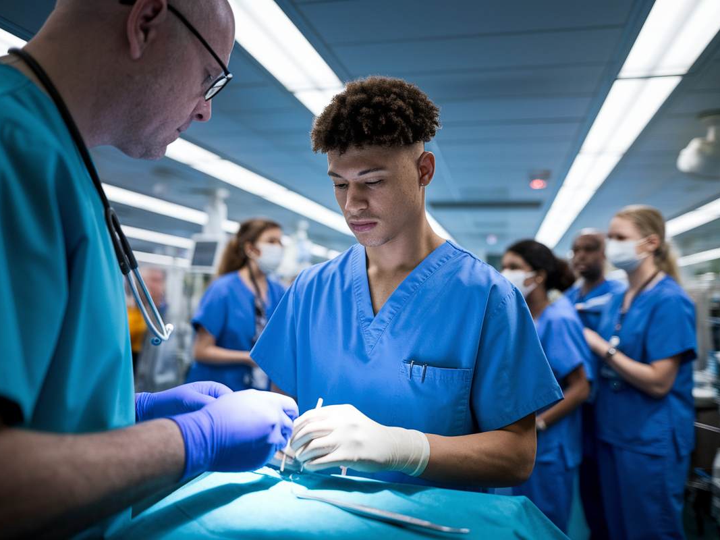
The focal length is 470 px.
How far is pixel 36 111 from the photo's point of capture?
613mm

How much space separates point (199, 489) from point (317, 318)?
57 centimetres

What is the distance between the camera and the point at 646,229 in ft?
9.39

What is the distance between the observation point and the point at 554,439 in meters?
2.45

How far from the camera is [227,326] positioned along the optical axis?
2.81m

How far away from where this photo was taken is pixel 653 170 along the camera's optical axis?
219 inches

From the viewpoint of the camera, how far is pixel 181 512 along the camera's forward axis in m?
0.79

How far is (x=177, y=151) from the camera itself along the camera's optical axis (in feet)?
17.1

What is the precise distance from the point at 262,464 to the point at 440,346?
0.53 metres

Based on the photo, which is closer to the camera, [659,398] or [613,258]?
[659,398]

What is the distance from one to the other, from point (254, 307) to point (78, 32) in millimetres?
2331

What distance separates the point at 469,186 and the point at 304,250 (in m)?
2.92

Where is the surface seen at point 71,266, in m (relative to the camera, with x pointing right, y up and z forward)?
(-0.39, 0.00, 0.62)

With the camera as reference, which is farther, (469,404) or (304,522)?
(469,404)

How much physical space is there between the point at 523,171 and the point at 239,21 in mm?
4153

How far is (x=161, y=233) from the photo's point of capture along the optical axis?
36.9 ft

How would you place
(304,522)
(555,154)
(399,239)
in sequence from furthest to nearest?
1. (555,154)
2. (399,239)
3. (304,522)

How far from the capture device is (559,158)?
5236mm

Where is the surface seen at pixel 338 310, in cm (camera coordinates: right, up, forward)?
(-6, -11, 132)

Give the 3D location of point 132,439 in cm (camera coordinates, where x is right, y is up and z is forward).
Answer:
(-28, -21, 57)

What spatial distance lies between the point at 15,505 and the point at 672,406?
2.80 metres

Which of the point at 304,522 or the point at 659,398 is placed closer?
the point at 304,522

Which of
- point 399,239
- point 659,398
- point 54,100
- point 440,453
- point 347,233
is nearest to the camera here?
point 54,100
